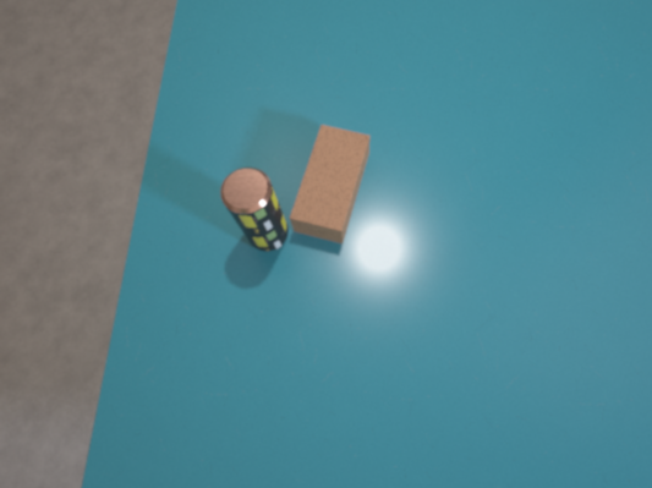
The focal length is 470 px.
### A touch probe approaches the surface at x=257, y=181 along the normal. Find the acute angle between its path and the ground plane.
89°

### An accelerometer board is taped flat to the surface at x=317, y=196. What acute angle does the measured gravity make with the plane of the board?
90°

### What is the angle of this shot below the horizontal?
71°

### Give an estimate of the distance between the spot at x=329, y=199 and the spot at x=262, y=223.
10cm

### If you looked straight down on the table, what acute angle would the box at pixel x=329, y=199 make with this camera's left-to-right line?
74°

